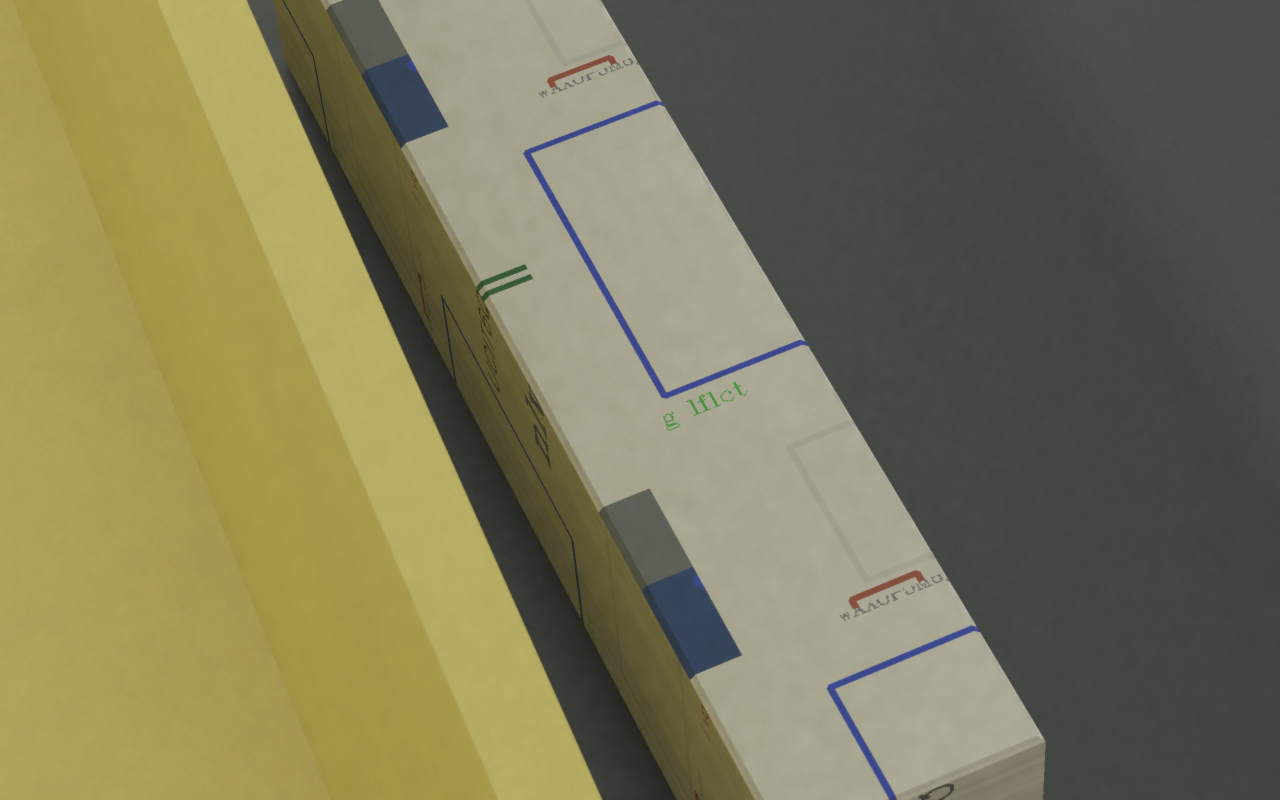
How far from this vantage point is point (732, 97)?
23.92 inches

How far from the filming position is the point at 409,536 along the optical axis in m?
0.358

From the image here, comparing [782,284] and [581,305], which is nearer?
[581,305]

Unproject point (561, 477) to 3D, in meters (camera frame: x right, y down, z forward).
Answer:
(-0.010, 0.010, 0.528)

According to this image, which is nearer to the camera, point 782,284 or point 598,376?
point 598,376

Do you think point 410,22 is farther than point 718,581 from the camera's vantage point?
Yes

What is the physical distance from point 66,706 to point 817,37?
15.6 centimetres

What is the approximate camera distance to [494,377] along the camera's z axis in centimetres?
54.7

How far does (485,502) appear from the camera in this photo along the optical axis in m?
0.567

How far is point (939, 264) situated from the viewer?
0.587 m

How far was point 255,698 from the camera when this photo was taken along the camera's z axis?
1.794 feet

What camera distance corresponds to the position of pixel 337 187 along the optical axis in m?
0.602

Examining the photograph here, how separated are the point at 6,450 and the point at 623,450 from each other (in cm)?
10.4

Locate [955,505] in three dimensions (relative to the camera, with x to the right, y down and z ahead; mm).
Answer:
(43, 15, 562)

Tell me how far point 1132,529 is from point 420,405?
0.211m

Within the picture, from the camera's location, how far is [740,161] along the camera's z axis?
60.0 centimetres

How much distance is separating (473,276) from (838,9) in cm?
10.5

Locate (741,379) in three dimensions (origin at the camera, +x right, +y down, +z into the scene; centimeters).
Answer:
(1.3, -0.3, 52.2)

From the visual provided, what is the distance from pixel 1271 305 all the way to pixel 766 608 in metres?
0.114

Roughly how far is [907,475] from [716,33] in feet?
0.282

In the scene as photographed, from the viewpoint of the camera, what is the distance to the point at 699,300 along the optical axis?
530 mm
